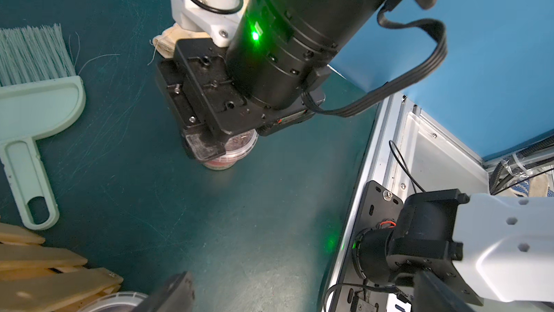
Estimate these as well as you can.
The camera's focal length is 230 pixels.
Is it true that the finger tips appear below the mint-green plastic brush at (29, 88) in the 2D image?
Yes.

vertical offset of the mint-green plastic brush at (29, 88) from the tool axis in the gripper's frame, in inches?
Shift 1.4 inches up.

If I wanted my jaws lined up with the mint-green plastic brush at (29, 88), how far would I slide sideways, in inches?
Looks like 10.2 inches to the left.

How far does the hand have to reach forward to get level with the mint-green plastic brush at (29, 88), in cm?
I'd say 15.8 centimetres.

